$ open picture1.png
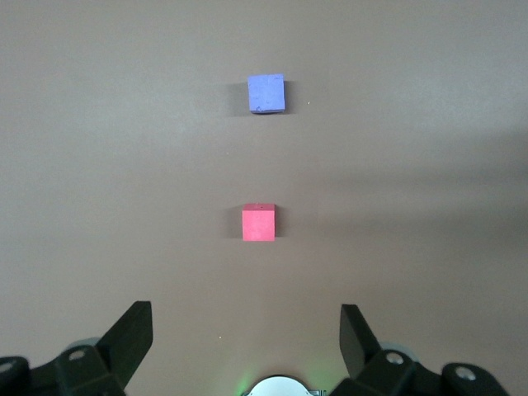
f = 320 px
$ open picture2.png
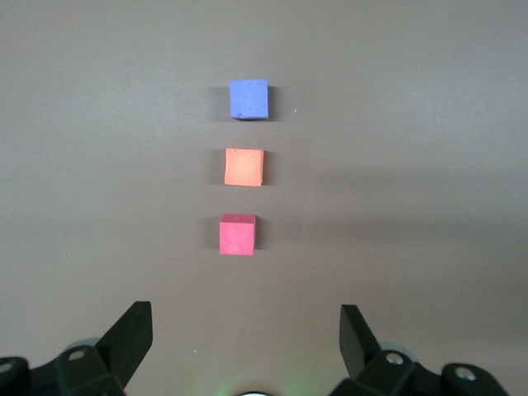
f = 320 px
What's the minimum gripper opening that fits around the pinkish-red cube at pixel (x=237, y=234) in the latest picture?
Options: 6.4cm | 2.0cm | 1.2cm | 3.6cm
6.4cm
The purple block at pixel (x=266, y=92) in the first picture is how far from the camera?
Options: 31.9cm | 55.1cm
55.1cm
